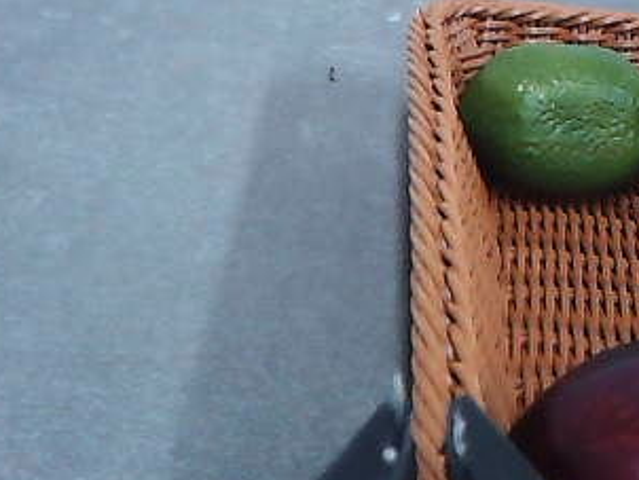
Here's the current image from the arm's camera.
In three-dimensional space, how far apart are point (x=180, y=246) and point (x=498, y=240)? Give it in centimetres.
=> ~11.3 cm.
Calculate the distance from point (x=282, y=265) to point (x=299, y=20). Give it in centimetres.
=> ~22.0 cm.
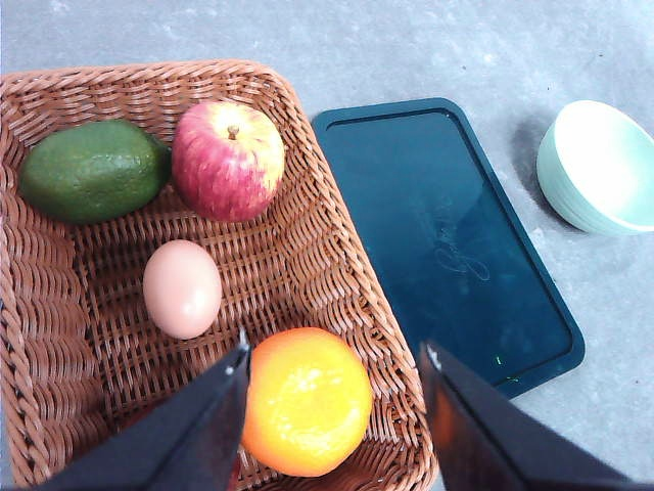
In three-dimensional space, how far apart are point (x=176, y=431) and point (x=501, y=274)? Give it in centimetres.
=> ~35.6 cm.
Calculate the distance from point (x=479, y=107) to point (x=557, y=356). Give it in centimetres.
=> ~25.6 cm.
